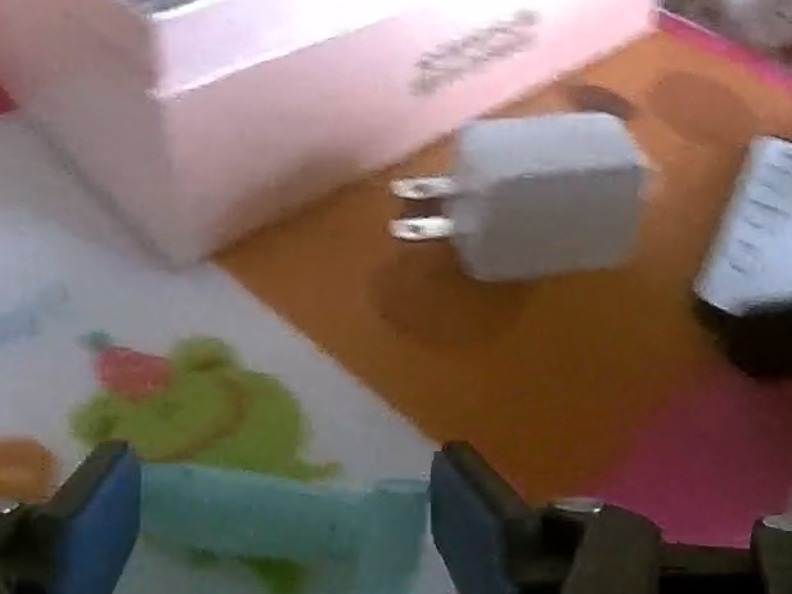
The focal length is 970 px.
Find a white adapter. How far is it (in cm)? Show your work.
Position in the image: (544, 197)
Endpoints: (514, 118), (528, 280)
Apparent size = sqrt((528 - 514)^2 + (280 - 118)^2) = 163 px
Actual size ≈ 3.9 cm
Distance from the camera = focal length * actual size / apparent size = 970 * 3.9 / 163 = 23.2 cm
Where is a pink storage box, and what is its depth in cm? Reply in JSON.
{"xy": [215, 116], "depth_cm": 21.5}
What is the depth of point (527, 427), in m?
0.20
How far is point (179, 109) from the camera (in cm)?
20.7
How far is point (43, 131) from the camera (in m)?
0.28
